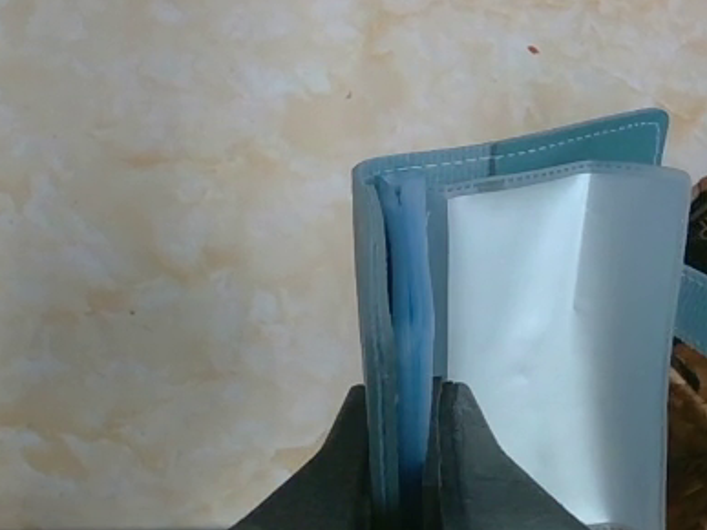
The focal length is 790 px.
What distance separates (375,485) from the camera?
10.3 cm

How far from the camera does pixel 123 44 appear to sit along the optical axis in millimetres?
414

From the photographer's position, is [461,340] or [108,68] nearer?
[461,340]

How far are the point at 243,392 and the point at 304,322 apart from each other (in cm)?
4.5

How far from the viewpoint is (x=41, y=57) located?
0.40 m

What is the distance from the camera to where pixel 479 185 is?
156 millimetres

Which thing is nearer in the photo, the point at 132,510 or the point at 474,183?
the point at 474,183

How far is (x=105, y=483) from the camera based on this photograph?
0.35m

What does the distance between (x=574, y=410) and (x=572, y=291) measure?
0.03 m

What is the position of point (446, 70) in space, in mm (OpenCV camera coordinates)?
(54, -111, 456)

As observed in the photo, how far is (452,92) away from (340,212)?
103 mm

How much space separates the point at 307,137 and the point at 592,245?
0.890ft

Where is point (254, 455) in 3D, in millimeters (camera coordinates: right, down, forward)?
(-45, 88, 364)

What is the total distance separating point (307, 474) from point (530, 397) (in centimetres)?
7.8

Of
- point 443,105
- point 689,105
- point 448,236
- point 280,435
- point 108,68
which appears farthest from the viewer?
point 689,105

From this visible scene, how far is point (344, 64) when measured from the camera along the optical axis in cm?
44.1

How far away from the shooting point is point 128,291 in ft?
1.23

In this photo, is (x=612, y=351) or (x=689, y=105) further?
(x=689, y=105)

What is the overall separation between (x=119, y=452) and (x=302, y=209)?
146 millimetres

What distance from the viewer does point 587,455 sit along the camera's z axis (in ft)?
0.55

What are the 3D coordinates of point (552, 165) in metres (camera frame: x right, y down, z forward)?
(0.042, -0.021, 0.166)

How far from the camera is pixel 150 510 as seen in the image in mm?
346

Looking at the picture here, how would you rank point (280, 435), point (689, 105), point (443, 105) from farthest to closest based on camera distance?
point (689, 105), point (443, 105), point (280, 435)
